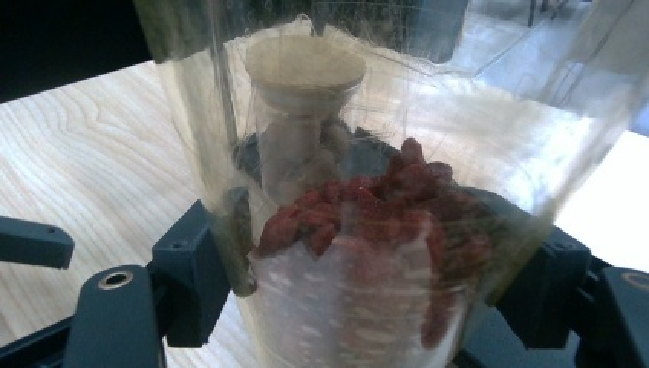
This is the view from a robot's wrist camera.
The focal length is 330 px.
Query: What distance is pixel [485, 351] from the camera at? Report lengths in centimeters. Round it. Tell me briefly.
Result: 13 centimeters.
Query: Distance from camera: which is greater, pixel [31, 318] or pixel [45, 163]? Tell me briefly.
Result: pixel [45, 163]
Query: how far apart pixel [98, 232] and pixel [623, 235]
Report lengths in centimeters. Round it. Tell me briefly.
Result: Straight line: 32 centimeters.
Query: Given 47 centimeters, is pixel [98, 232] nearer the camera than that? True or false?
Result: True
Query: need distance pixel [485, 351] to pixel [43, 128]
Report lengths in centimeters. Round it. Tell me briefly.
Result: Straight line: 34 centimeters.
Query: Which is nearer to the camera, would you say: pixel [43, 128] or pixel [623, 235]? Tell me briefly.
Result: That's pixel [623, 235].
Query: Estimate depth: pixel [81, 250]. Report lengths in centimeters. Round it. Tell me briefly.
Result: Approximately 18 centimeters.
